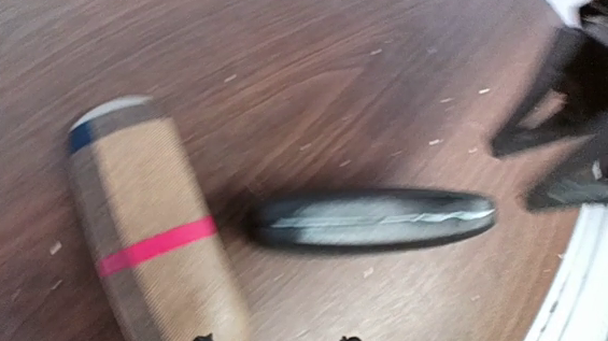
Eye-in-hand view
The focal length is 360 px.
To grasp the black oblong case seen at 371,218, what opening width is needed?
31 millimeters
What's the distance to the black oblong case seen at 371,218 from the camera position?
173 millimeters
